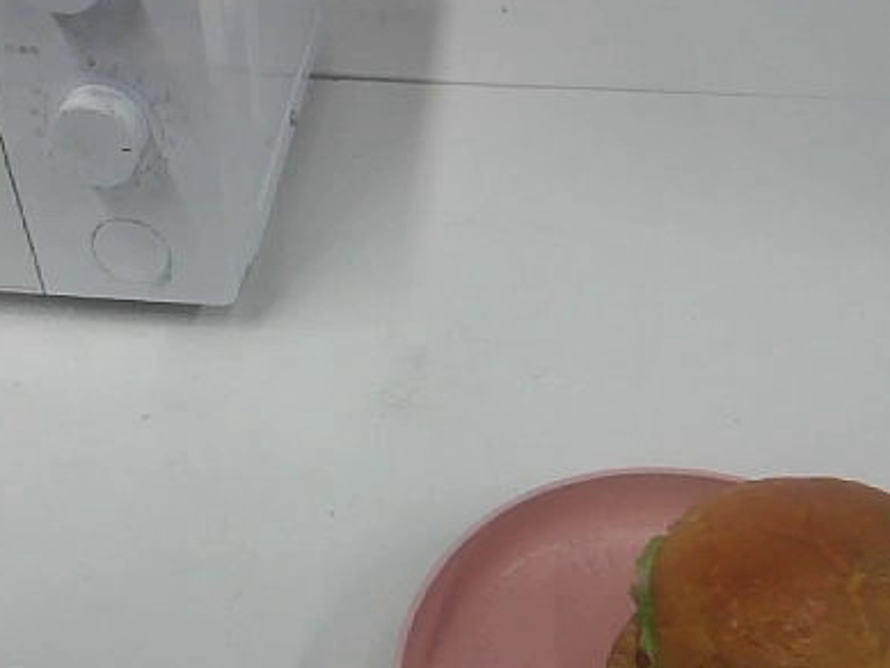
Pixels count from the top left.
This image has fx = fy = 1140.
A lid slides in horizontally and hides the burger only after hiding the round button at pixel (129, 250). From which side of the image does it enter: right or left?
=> left
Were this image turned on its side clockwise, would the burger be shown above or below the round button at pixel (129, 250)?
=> below
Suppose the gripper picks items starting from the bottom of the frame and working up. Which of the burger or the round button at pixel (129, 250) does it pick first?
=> the burger
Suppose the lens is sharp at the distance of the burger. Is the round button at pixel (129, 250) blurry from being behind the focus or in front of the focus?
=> behind the focus
